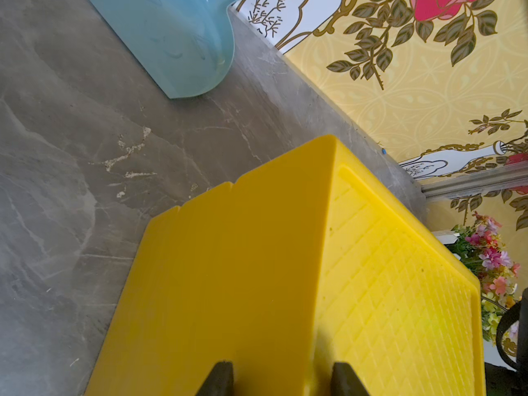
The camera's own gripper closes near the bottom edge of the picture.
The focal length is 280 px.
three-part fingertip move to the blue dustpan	12 cm left, 14 cm up and 30 cm forward
